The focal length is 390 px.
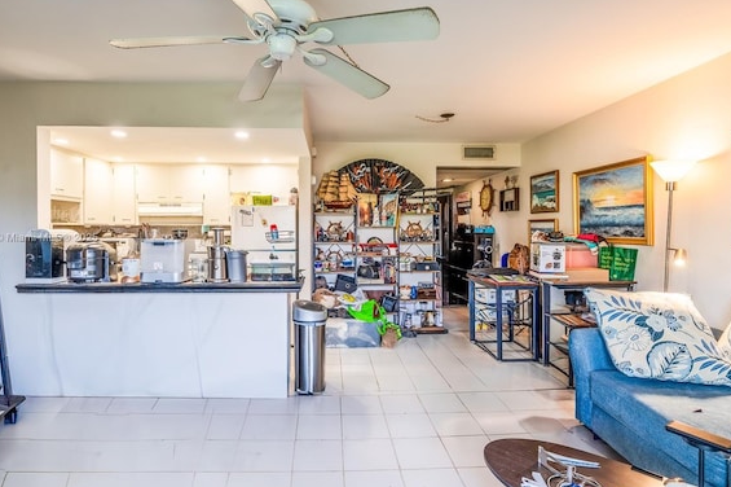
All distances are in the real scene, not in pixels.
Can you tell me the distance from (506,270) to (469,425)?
2.18 meters

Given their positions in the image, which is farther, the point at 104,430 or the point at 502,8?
the point at 104,430

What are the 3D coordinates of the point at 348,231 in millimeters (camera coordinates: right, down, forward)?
(-235, -165, 5145)

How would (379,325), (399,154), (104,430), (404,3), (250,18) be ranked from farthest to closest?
(399,154) → (379,325) → (104,430) → (404,3) → (250,18)

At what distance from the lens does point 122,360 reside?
2990mm

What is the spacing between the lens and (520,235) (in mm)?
5592

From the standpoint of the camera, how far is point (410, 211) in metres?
5.20

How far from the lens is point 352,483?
2.06 m

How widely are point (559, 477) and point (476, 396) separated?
1689mm

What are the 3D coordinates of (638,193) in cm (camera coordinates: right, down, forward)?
(240, -44, 356)

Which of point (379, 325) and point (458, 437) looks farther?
point (379, 325)

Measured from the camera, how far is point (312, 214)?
4.89 meters

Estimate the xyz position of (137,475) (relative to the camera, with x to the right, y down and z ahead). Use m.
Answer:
(-1.24, 1.26, 2.07)

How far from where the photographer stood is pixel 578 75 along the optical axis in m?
3.09

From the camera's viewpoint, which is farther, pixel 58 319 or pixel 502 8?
pixel 58 319

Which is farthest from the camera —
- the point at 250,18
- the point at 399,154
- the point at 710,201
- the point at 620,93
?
the point at 399,154

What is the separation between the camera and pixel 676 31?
2430mm

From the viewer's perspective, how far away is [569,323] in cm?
339

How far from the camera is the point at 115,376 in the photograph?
299cm

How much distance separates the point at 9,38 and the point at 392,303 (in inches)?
168

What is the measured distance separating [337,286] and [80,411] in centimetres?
288

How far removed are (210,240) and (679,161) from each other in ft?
15.1

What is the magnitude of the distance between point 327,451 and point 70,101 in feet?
10.7
